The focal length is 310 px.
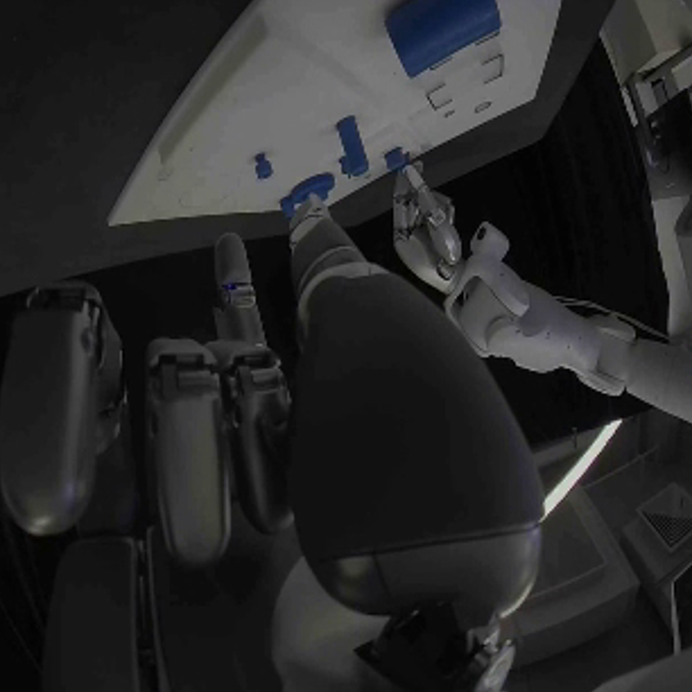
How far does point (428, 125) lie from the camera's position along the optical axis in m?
0.32

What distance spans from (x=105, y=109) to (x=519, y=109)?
51.5cm

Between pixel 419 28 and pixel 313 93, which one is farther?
pixel 313 93

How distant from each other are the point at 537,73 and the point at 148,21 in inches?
14.75

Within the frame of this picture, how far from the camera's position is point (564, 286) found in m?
1.20

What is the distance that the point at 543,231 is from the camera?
3.854 feet

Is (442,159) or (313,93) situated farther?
(442,159)

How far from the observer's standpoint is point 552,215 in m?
1.15

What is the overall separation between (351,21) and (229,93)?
7.8cm

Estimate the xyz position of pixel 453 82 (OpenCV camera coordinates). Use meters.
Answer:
(0.092, -0.165, 0.200)

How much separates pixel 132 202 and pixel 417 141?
1.115ft

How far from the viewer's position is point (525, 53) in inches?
8.23

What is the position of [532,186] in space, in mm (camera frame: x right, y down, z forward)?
(842, -535, 1141)

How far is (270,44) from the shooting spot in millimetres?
112

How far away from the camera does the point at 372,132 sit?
0.29 m

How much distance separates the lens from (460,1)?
4.50 inches

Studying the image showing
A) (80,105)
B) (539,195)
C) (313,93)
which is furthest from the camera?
(539,195)

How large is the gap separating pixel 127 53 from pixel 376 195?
580mm

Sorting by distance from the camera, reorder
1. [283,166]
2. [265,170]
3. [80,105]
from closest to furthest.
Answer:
1. [80,105]
2. [265,170]
3. [283,166]

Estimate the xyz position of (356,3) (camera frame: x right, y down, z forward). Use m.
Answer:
(0.011, -0.144, 0.120)

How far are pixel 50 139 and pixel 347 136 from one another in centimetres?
21.1

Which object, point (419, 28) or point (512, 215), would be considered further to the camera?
point (512, 215)

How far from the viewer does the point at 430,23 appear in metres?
0.12
